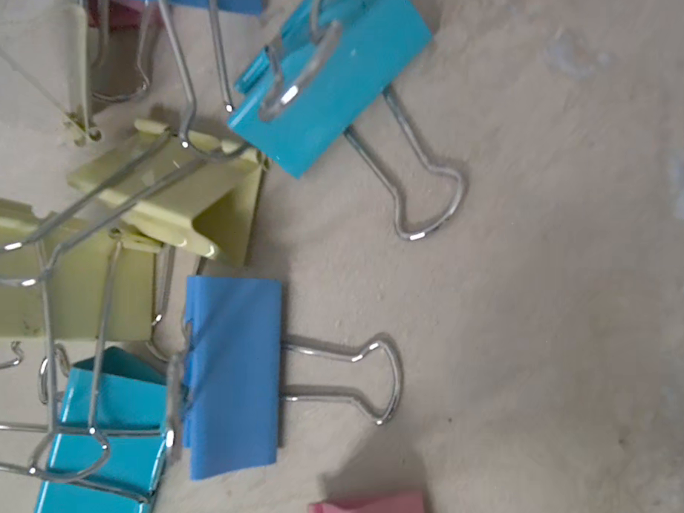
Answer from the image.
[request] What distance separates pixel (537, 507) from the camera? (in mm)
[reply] It's 114 mm away.
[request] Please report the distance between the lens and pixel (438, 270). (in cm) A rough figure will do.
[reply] Depth: 13 cm.
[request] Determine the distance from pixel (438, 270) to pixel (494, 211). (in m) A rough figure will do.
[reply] About 0.02 m, straight-line.
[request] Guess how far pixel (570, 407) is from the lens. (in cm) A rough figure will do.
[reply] 11 cm, roughly.
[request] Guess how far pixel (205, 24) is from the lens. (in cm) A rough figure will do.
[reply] Maybe 18 cm.
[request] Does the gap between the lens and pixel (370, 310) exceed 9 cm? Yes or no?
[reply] Yes.
